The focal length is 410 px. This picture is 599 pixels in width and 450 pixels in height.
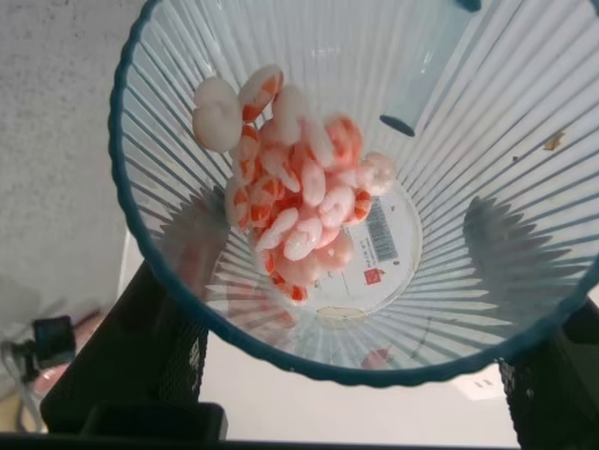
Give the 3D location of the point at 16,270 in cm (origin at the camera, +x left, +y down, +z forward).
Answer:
(31.9, 5.2, 46.3)

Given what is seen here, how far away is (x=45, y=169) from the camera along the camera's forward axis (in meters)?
0.380

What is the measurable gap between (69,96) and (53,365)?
0.437 meters

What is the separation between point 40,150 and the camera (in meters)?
0.357

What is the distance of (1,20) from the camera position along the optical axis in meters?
0.247

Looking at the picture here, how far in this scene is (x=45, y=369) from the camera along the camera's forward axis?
593 mm

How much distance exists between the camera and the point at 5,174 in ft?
1.120

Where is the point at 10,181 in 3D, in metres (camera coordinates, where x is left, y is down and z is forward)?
(0.248, -0.037, 0.353)

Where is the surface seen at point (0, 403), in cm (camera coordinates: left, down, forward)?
(50.5, 30.1, 69.1)

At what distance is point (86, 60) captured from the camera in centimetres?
32.6

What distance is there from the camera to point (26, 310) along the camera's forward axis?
55.8cm

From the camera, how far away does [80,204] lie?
477 millimetres

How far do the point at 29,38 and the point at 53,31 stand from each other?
0.017 m

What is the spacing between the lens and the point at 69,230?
499 millimetres
